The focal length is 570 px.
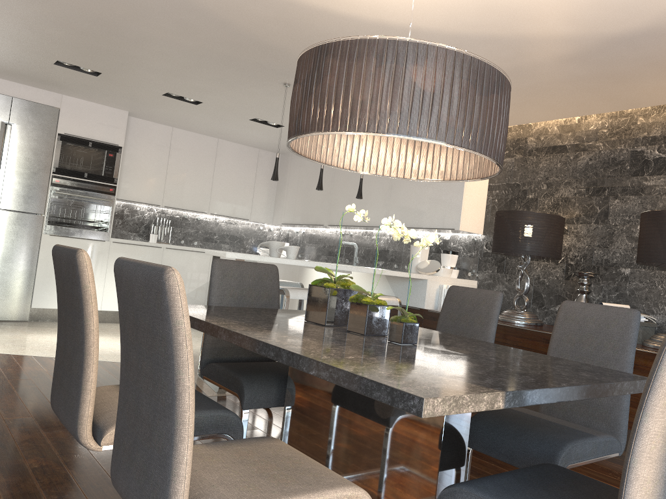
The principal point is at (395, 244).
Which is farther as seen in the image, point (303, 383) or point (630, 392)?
point (303, 383)

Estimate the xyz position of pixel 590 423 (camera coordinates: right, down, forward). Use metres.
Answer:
(0.80, 0.73, 2.34)

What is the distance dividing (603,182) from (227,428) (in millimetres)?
3932

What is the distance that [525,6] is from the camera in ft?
10.1

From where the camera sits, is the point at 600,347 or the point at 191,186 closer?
the point at 600,347

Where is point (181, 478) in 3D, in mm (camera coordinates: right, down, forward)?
(-407, 446, 1086)

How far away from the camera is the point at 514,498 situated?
4.58ft

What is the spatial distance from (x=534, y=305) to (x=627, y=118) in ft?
5.91

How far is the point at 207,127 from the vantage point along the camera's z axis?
7071 millimetres

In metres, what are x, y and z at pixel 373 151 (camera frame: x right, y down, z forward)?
(-0.08, -0.33, 2.04)

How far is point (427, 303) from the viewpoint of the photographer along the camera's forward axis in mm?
5303

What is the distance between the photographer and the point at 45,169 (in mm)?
6206

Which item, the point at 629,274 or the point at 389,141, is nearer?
the point at 389,141

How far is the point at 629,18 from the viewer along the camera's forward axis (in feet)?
10.1

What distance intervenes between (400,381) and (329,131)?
0.86 metres

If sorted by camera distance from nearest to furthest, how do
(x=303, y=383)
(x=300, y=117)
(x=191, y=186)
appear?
(x=300, y=117) → (x=303, y=383) → (x=191, y=186)

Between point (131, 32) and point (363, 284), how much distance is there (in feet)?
10.2

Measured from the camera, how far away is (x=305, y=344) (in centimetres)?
168

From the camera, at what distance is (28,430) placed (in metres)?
2.86

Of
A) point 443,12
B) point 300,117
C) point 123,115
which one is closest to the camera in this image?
point 300,117

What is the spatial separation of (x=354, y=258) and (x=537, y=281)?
2.49 metres

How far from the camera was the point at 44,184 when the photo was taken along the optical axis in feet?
20.4

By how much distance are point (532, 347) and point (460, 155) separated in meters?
2.78
